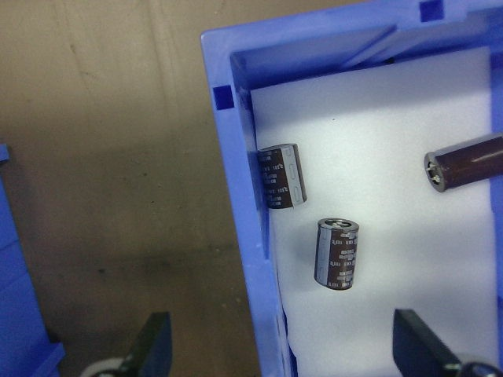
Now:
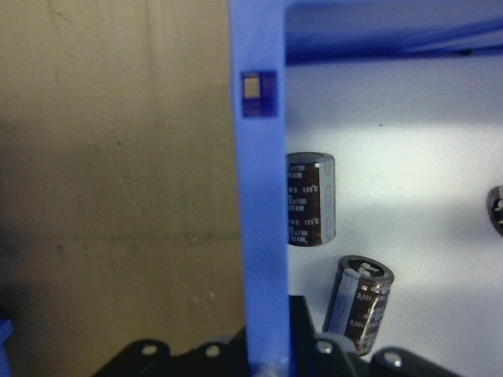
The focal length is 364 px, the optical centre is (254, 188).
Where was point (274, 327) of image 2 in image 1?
moved
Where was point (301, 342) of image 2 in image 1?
on the gripper
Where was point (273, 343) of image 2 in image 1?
moved
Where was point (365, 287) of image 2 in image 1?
moved
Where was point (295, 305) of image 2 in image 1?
on the gripper
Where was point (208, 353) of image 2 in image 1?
on the gripper
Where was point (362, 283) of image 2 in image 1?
moved
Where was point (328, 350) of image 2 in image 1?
on the gripper
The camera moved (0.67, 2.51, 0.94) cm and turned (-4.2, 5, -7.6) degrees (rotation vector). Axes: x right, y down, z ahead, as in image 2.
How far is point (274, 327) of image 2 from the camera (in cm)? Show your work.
Match in image 1: it moved, so can't triangulate
Depth ~ 10.2 cm
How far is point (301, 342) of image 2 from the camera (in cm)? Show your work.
Match in image 1: it moves with the camera, so can't triangulate
Depth ~ 11.9 cm
